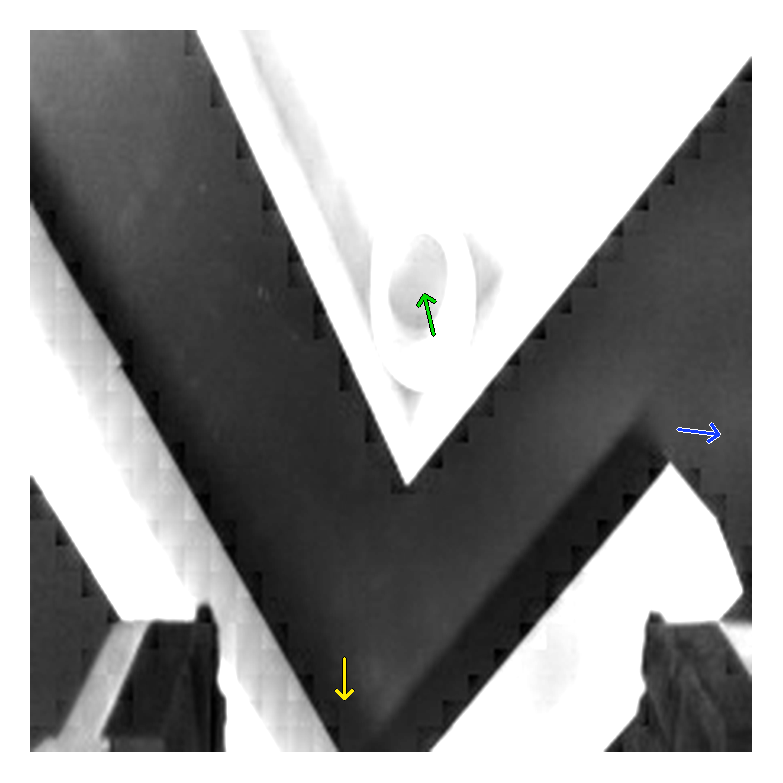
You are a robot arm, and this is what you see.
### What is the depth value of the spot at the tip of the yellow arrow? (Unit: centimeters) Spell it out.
Twenty-one centimetres.

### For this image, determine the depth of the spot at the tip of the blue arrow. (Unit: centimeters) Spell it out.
Twenty centimetres.

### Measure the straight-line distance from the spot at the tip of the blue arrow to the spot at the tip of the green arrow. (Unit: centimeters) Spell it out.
Twelve centimetres.

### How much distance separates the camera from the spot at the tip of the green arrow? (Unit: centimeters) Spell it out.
Eighteen centimetres.

